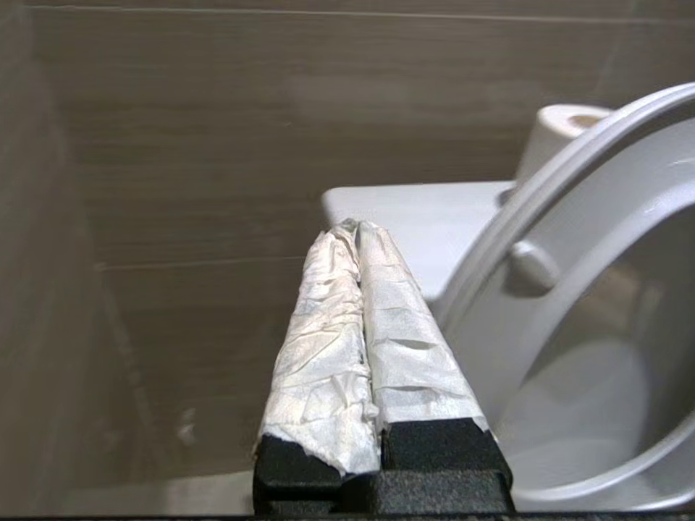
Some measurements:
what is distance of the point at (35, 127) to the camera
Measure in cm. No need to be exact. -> 44
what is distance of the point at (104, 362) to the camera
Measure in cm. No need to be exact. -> 62
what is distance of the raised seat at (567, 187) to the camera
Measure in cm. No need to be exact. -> 30
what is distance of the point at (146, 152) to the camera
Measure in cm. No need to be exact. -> 53
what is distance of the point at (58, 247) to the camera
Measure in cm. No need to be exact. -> 49
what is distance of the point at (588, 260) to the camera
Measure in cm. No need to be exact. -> 32
